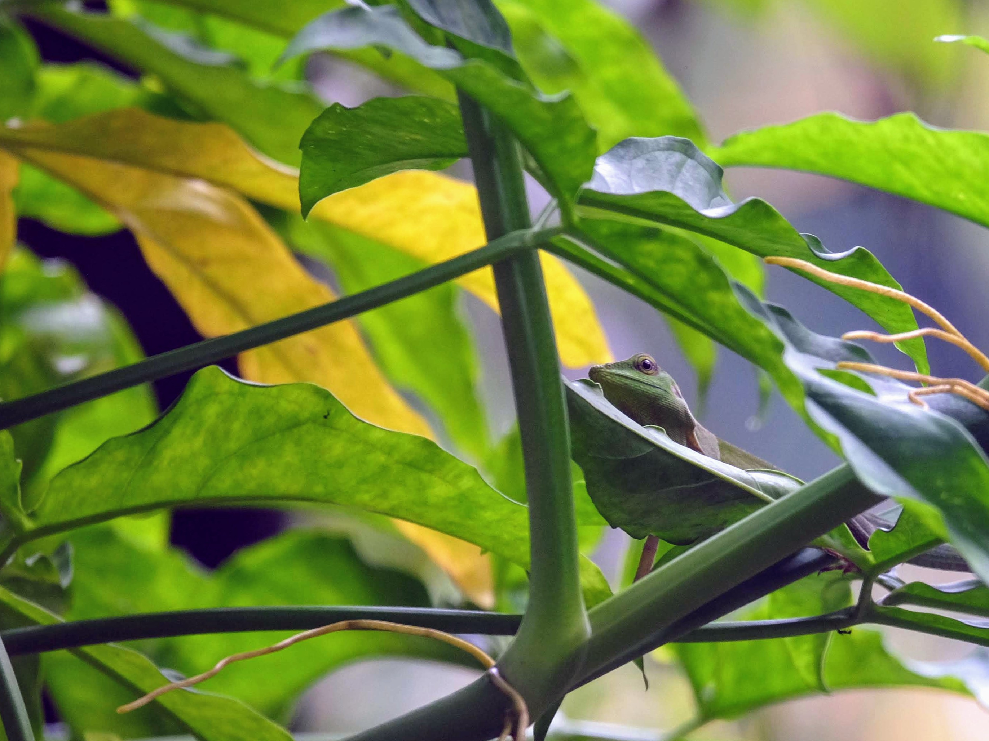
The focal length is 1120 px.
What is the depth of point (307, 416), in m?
0.272
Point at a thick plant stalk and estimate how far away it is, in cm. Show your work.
Pixel: (538, 427)
Edge pixels: (476, 102), (556, 698)
Apparent size = √((556 − 476)² + (698 − 102)²) = 601 px
True size ≈ 11.7 cm
Depth = focal length × true size / apparent size = 1120 × 11.7 / 601 = 21.8 cm
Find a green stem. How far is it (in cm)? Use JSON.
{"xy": [305, 621], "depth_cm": 24.3}
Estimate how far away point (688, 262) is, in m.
0.224
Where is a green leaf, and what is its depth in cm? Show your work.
Pixel: (288, 470)
Edge pixels: (56, 474), (599, 572)
Apparent size = √((599 − 56)² + (572 − 474)²) = 552 px
True size ≈ 13.8 cm
Depth = focal length × true size / apparent size = 1120 × 13.8 / 552 = 28.0 cm
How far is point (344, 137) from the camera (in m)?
0.229
